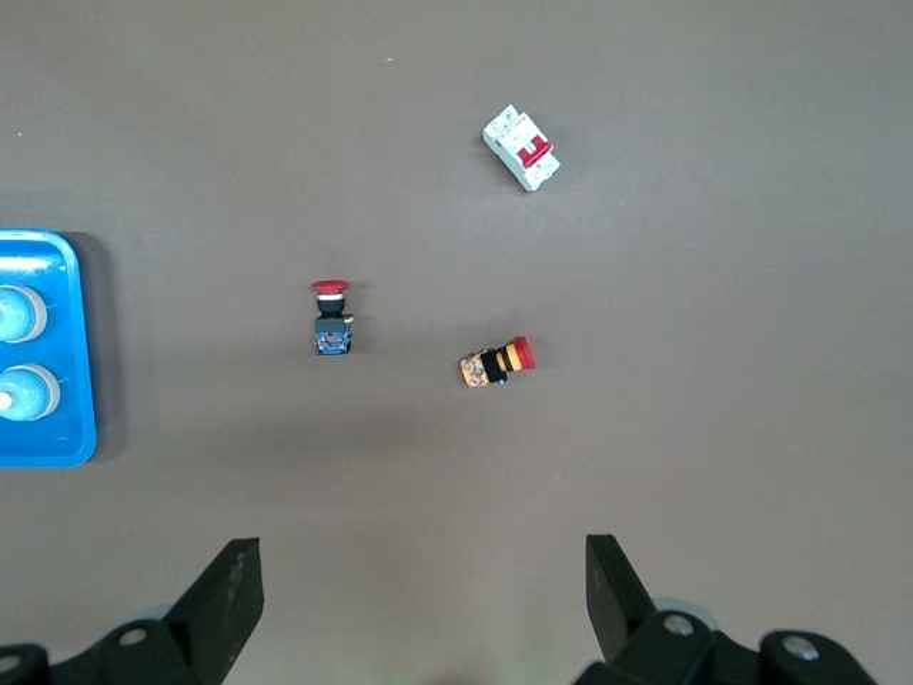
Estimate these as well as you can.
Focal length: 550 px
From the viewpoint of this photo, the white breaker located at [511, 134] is 523 millimetres away.
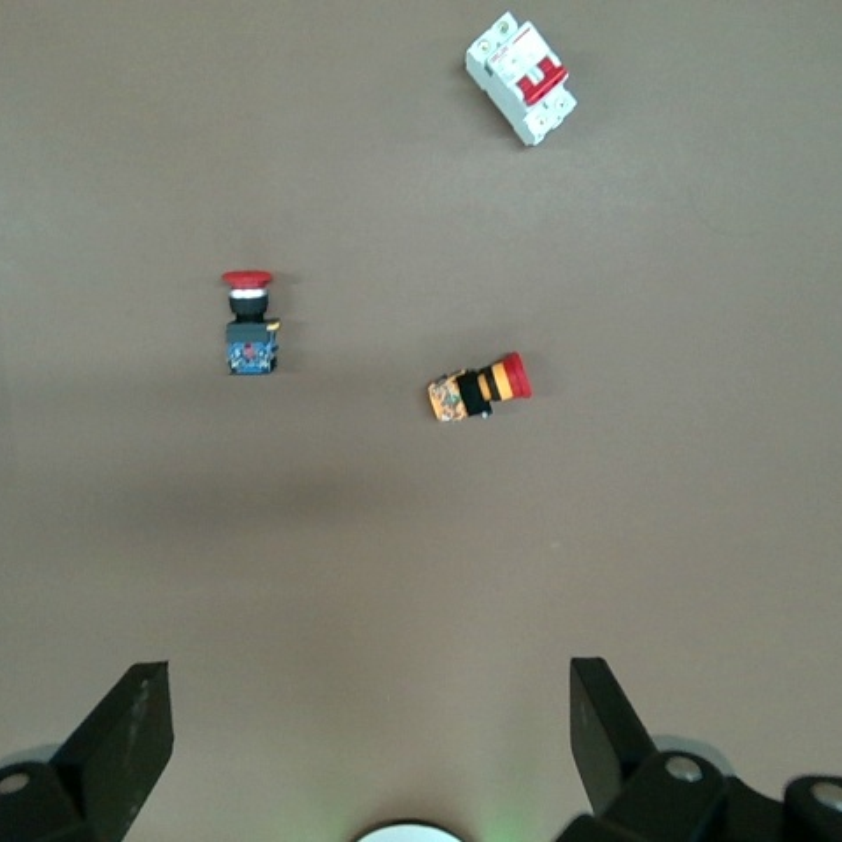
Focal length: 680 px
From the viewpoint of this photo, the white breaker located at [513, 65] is 441 millimetres away.
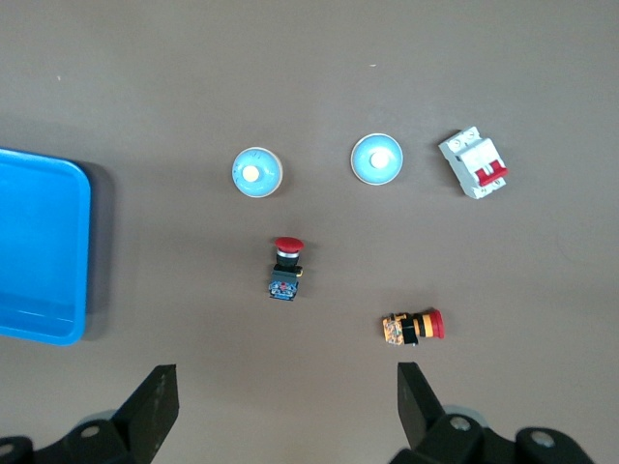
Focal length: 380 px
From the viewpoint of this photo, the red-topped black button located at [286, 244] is 481 millimetres away.
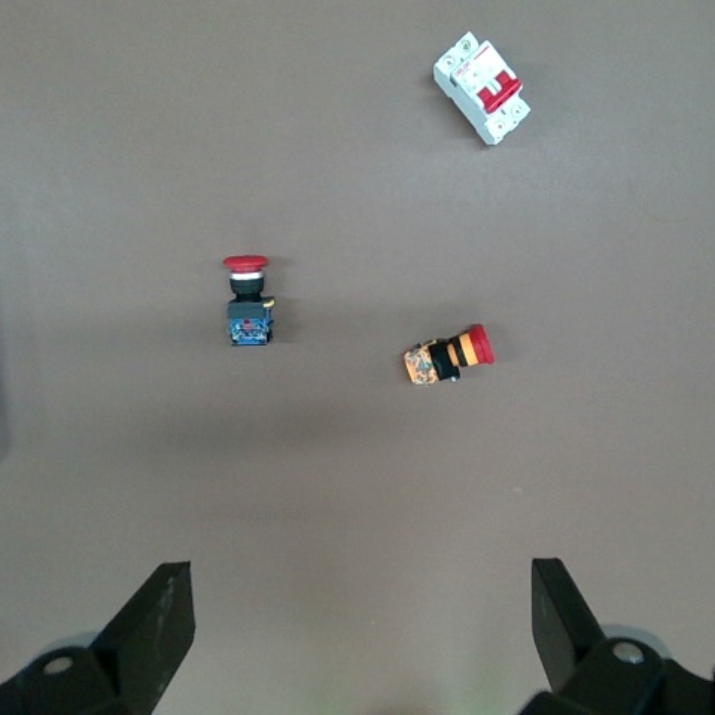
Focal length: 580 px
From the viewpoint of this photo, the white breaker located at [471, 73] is 429 millimetres away.
